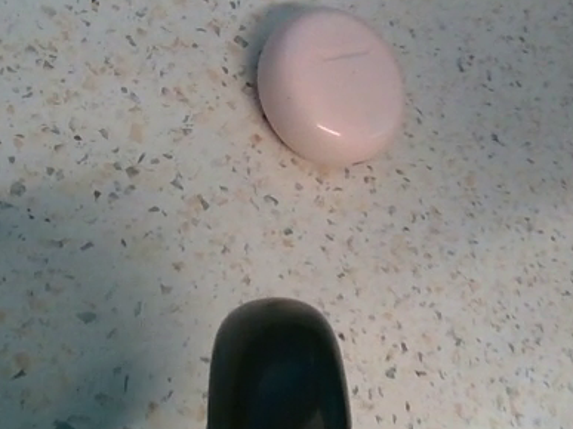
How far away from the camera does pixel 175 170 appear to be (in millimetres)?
161

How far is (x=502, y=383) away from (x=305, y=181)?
10.0cm

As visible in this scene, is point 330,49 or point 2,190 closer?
point 2,190

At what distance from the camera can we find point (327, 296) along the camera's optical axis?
0.173 m

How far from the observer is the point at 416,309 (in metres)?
0.189

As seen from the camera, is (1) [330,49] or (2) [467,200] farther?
(2) [467,200]

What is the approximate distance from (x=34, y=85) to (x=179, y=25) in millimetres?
48

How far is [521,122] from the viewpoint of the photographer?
24.7 cm

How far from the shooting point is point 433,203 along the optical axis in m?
0.207

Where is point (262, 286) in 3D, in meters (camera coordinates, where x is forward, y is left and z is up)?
(0.163, 0.007, -0.021)

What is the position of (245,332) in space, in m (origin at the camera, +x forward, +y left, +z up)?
(0.081, 0.006, -0.017)

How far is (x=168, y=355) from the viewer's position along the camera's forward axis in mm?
144

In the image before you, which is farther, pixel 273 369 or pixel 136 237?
pixel 136 237

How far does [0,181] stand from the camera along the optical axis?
137mm

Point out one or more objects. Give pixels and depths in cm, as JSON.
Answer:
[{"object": "pink case", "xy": [330, 85], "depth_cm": 17.3}, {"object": "black case", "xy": [279, 419], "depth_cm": 7.4}]

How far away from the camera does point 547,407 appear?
20.6 cm

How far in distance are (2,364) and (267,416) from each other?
80mm
